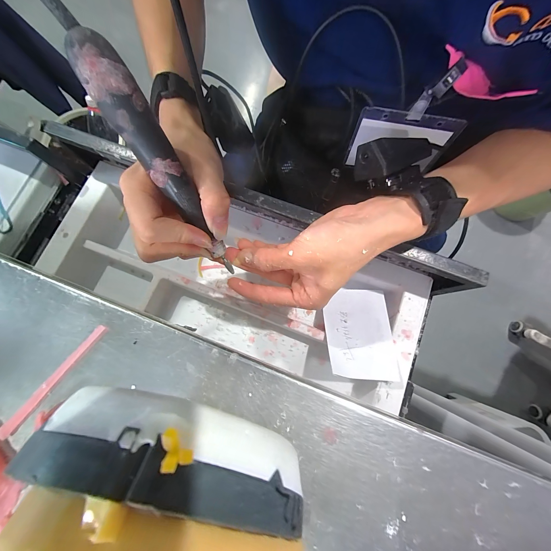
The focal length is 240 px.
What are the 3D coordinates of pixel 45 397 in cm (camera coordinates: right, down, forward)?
(-12.0, 6.3, 12.3)

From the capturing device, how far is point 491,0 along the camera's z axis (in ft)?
0.504

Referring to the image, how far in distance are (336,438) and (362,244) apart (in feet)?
0.415

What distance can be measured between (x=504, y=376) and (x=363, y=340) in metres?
1.041

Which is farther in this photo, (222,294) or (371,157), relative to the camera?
(222,294)

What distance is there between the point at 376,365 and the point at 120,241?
0.362 m

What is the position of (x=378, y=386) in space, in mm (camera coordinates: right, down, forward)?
(109, 117, 251)

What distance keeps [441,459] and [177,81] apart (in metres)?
0.330

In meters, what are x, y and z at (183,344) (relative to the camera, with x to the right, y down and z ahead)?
(-0.051, 0.038, 0.131)

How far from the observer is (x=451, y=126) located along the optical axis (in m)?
0.240

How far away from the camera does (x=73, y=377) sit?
126 millimetres

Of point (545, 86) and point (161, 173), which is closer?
point (161, 173)

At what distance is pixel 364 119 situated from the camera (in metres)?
0.253

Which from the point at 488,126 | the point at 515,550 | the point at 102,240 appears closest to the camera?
the point at 515,550

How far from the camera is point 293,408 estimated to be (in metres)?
0.123

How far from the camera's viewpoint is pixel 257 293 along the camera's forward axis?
0.726ft

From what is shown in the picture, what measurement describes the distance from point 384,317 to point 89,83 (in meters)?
0.311

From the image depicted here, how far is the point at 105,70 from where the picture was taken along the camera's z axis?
130 millimetres

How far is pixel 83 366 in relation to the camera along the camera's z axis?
0.416 feet

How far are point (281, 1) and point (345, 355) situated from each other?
0.354m

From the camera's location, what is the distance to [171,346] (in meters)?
0.131

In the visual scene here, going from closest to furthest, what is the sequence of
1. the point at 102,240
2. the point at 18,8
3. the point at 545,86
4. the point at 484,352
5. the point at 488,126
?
the point at 545,86, the point at 488,126, the point at 102,240, the point at 18,8, the point at 484,352

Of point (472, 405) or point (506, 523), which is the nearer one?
point (506, 523)
